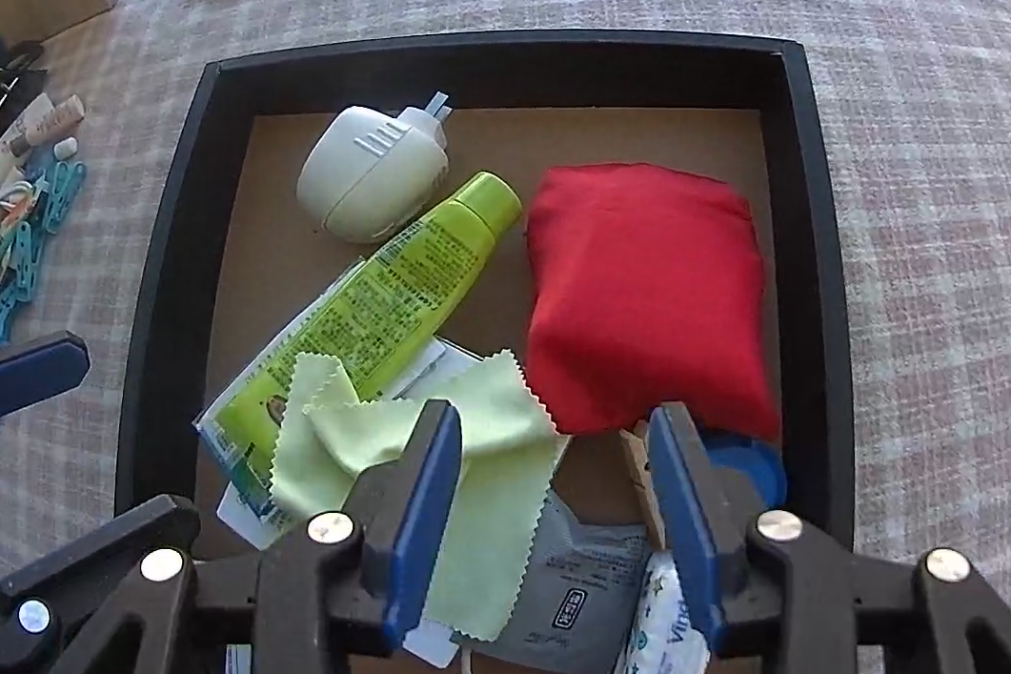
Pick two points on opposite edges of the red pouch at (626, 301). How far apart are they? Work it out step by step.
Actual size ≈ 9.2 cm
Opposite edges: (535, 300), (760, 303)
Size in pixels = √((760 − 535)² + (303 − 300)²) = 225 px
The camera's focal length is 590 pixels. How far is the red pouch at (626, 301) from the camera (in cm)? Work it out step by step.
Distance from the camera = focal length × actual size / size in pixels = 590 × 9.2 / 225 = 24.1 cm
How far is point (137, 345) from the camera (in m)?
0.228
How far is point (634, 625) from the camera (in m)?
0.199
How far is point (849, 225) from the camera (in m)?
0.278
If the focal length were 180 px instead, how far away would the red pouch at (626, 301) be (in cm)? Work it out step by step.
Distance from the camera = focal length × actual size / size in pixels = 180 × 9.2 / 225 = 7.4 cm
